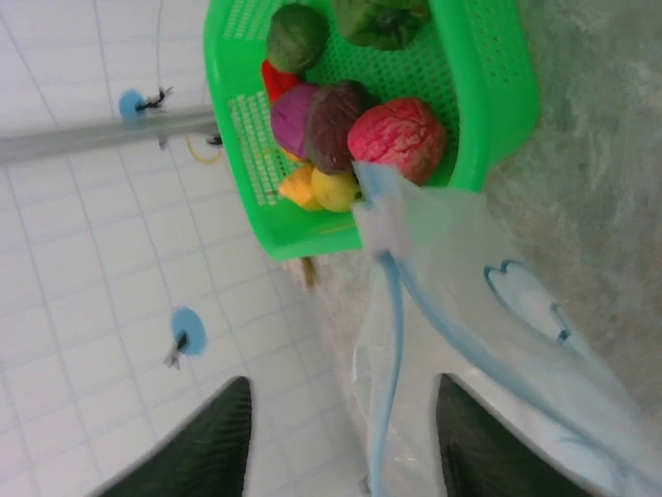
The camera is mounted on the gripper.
> Find x, y, z, in centimeters, such that the food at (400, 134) is at the fingertip point plus (x, y, z) along the camera axes x right, y down, z forward.
4.2, -11.2, 17.7
